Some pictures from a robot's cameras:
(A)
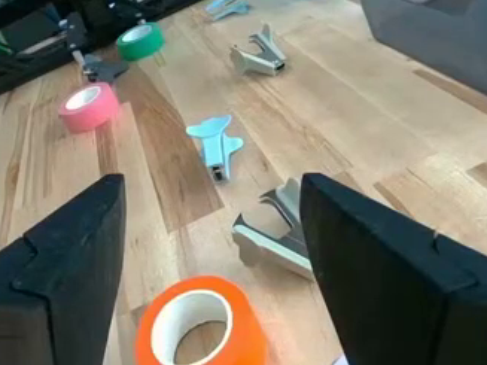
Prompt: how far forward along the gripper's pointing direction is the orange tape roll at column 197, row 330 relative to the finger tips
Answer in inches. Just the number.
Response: 4.2

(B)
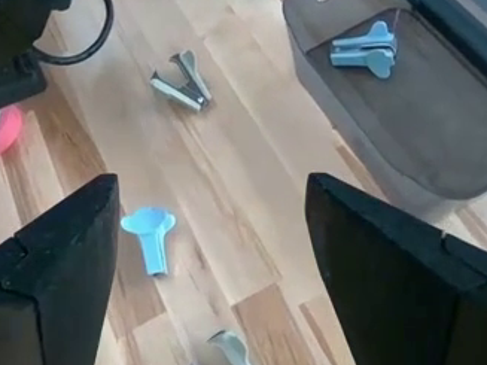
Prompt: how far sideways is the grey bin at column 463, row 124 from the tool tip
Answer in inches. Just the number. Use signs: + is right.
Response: 8.6

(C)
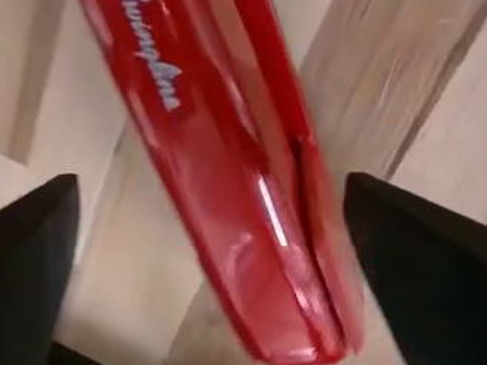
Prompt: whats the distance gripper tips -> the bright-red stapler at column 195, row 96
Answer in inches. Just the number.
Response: 0.9

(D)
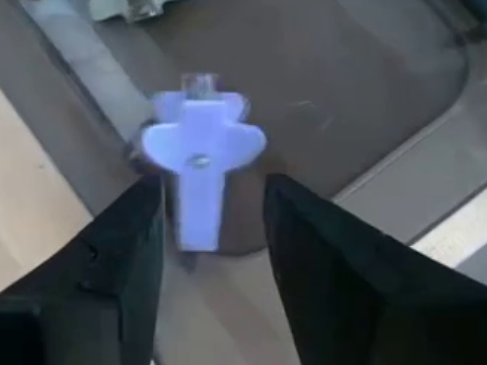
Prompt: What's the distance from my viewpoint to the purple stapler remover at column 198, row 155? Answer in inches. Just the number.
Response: 4.9

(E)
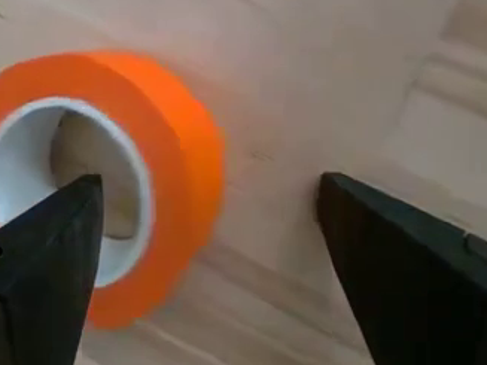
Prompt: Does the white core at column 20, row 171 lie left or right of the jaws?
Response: left

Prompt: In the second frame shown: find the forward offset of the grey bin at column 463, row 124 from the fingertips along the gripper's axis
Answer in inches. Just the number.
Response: 10.3

